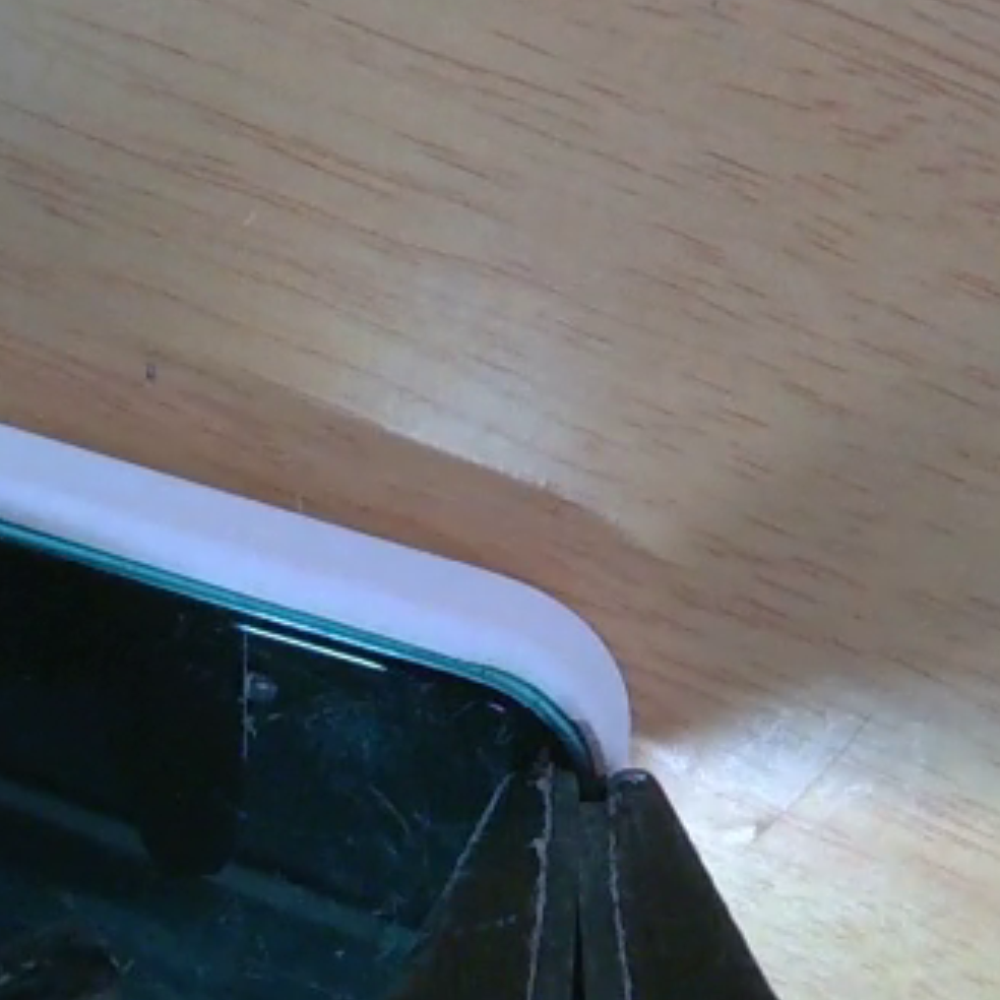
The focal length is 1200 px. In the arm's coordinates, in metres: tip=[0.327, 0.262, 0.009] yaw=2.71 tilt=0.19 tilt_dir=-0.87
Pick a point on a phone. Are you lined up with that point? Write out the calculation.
Phone: at (53, 687)
Going straight down, the gripper lands at: (578, 830)
Offset right in the image ≈ -0.044 m
Offset up in the image ≈ 0.009 m
Image right, in the arm's axes = (cos(yaw), sin(yaw)) = (cos(2.71), sin(2.71)) = (-0.908, 0.418)
Image up, in the arm's axes = (-sin(yaw), cos(yaw)) = (-0.418, -0.908)
Move = offset right · image right + offset up · image up = -0.044 · (-0.908, 0.418) + 0.009 · (-0.418, -0.908) = (0.036, -0.027) m
Target = tip + move = (0.327, 0.262) + (0.036, -0.027) = (0.363, 0.235) m
Distance to move = √(0.036² + (-0.027)²) = 0.045 m
Lined up (within 0.02 m)? 0.045 ≥ 0.02, so no
